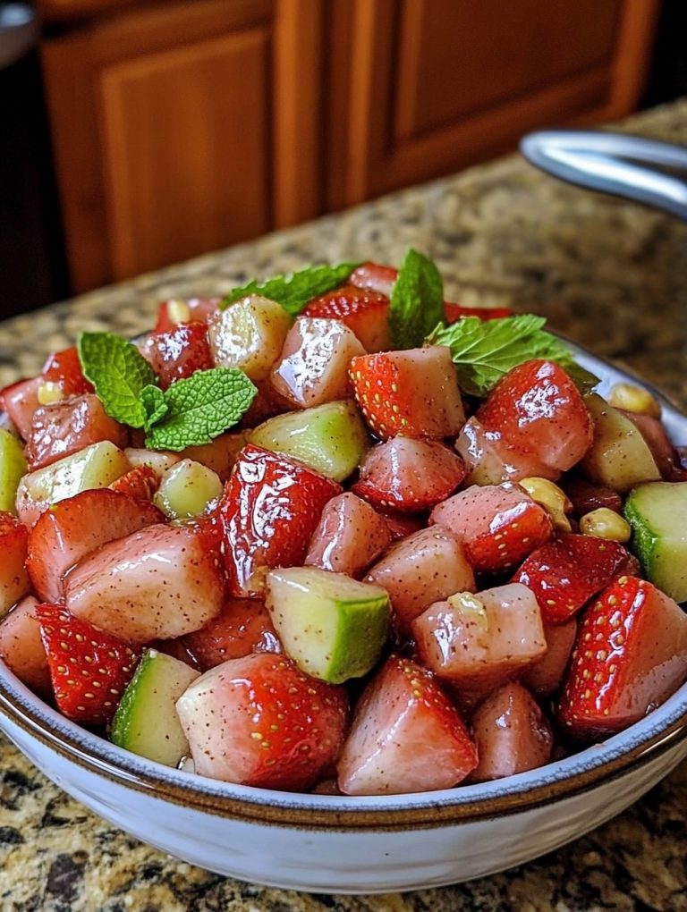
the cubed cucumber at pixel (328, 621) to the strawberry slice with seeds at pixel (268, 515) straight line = 3.6 centimeters.
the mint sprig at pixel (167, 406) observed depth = 40.9 centimeters.
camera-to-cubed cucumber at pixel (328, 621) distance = 35.1 centimeters.
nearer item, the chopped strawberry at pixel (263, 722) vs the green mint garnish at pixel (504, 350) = The chopped strawberry.
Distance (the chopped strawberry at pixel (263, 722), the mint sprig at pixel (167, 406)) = 9.5 centimeters.
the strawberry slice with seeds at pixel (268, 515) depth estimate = 37.6 centimeters.
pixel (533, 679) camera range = 37.2 centimeters.
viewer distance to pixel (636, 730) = 35.2 centimeters.
